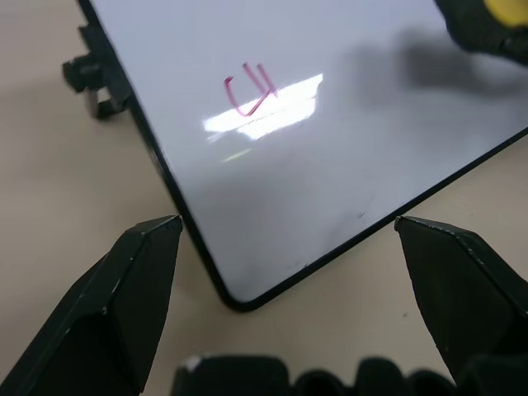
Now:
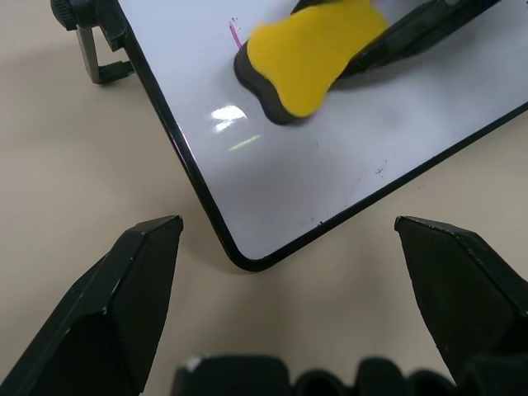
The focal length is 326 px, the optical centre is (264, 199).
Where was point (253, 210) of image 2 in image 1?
[244, 254]
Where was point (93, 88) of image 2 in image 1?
[90, 123]
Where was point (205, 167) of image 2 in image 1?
[199, 214]
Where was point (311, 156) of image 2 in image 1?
[299, 201]
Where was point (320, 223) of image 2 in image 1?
[305, 265]
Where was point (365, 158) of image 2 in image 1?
[349, 202]
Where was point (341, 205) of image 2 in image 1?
[326, 248]
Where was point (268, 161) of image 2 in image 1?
[259, 207]
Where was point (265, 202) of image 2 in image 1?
[255, 246]
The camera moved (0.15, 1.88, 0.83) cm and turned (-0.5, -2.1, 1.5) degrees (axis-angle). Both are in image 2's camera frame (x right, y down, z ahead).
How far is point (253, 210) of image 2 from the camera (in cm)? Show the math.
Same point in image 1: (244, 254)
Lens distortion: small
Corrected for the turn = (244, 254) rotated by (0.5, 2.1, -1.5) degrees = (257, 251)
Parallax in y = 251 - 210 = 41 px
Pixels from centre = 251 - 199 = 52 px
Depth = (focal length * move down - pixels from centre * move ahead) / parallax = (326 * 1.88 - 52 * 0.83) / 41 = (612.88 - 43.16) / 41 = 569.72 / 41 = 13.9 cm
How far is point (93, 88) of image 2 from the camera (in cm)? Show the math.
Same point in image 1: (90, 123)
Lens distortion: small
Corrected for the turn = (90, 123) rotated by (0.5, 2.1, -1.5) degrees = (103, 126)
Parallax in y = 126 - 88 = 38 px
Pixels from centre = 126 - 199 = -73 px
Depth = (focal length * move down - pixels from centre * move ahead) / parallax = (326 * 1.88 - (-73) * 0.83) / 38 = (612.88 - (-60.59)) / 38 = 673.47 / 38 = 17.7 cm
